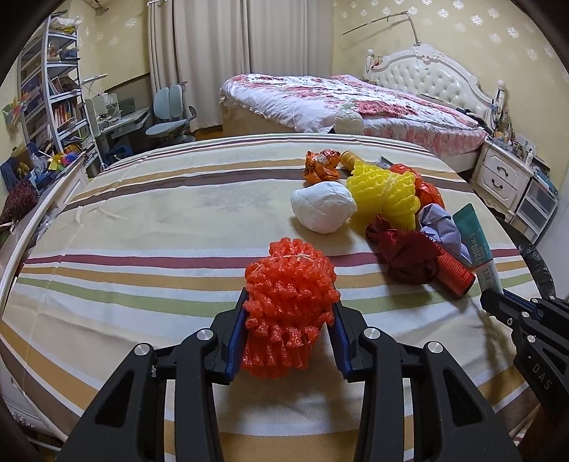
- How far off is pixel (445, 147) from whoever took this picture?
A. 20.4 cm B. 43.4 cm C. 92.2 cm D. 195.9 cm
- C
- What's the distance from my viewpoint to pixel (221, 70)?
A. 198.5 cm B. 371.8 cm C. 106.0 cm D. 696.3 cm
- A
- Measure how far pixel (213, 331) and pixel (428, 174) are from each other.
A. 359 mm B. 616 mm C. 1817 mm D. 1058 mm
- A
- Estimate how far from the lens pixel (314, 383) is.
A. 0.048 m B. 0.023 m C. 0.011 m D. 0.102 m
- D
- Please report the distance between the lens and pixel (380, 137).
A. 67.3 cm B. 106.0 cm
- A
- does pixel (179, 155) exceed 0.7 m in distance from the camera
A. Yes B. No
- B
